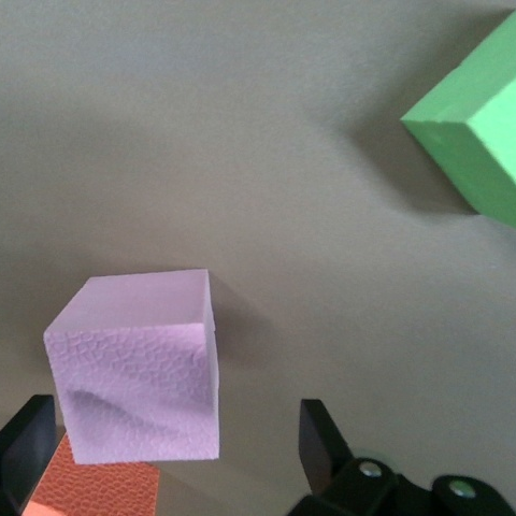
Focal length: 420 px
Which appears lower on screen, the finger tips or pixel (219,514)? pixel (219,514)
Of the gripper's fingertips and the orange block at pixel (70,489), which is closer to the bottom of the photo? the orange block at pixel (70,489)
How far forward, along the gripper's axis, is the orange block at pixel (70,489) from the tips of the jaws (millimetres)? 27
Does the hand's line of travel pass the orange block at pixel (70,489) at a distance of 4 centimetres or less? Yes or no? no
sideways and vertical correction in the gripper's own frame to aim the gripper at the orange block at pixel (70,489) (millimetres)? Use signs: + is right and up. -53, -47
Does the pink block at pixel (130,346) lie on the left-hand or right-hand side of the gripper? left
